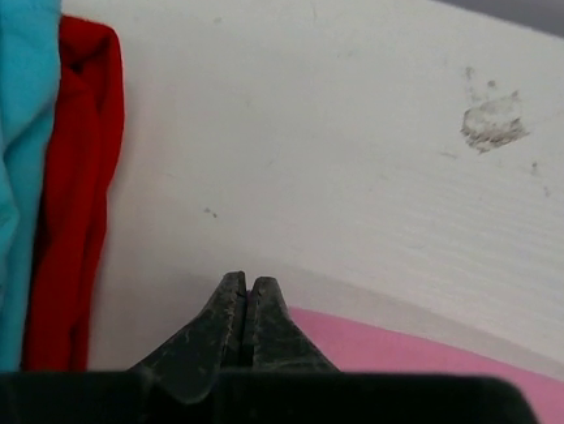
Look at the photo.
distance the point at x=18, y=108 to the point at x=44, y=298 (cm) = 6
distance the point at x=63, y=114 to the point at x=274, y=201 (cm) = 8
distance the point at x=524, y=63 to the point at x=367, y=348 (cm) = 14
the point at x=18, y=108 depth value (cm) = 15
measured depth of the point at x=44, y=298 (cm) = 16
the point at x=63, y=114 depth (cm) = 18
